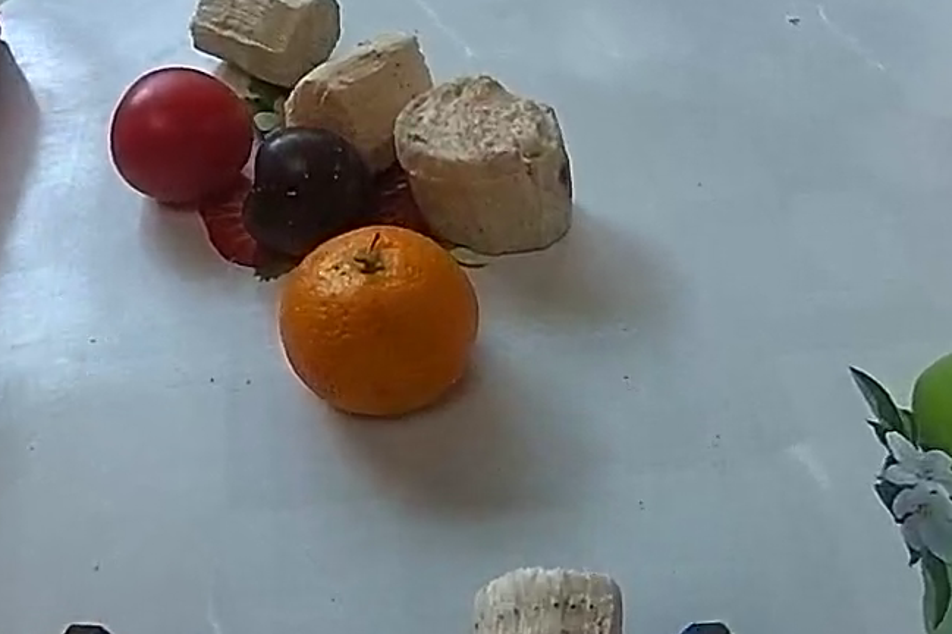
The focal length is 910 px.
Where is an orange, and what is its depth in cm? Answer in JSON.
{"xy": [377, 320], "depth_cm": 15.2}
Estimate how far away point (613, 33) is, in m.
0.24
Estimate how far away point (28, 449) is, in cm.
17.1
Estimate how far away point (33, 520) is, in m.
0.16
